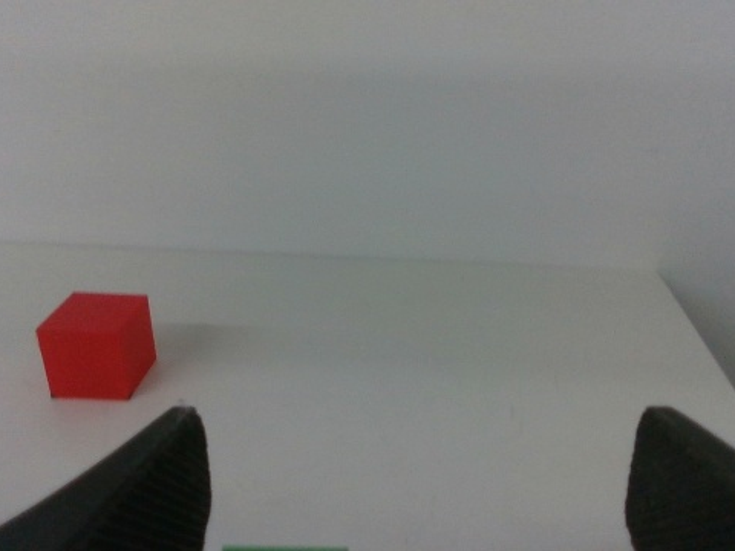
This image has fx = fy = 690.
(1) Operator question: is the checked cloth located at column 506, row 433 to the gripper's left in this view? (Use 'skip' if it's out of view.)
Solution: skip
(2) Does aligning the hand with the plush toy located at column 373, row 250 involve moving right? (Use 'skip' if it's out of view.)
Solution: skip
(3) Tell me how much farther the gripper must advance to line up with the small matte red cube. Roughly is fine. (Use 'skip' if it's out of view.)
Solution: approx. 28 centimetres
